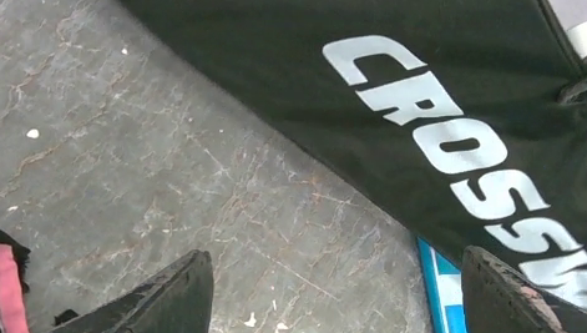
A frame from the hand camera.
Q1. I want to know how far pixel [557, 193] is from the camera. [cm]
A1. That's 33.6 centimetres.

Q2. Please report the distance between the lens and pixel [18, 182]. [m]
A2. Estimated at 0.376 metres.

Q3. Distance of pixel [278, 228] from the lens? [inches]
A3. It's 17.4 inches away.

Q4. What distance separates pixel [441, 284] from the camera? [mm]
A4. Pixel [441, 284] sits about 471 millimetres away.

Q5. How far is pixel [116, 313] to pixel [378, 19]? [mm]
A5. Roughly 250 millimetres in a straight line.

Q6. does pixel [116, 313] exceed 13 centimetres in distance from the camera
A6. no

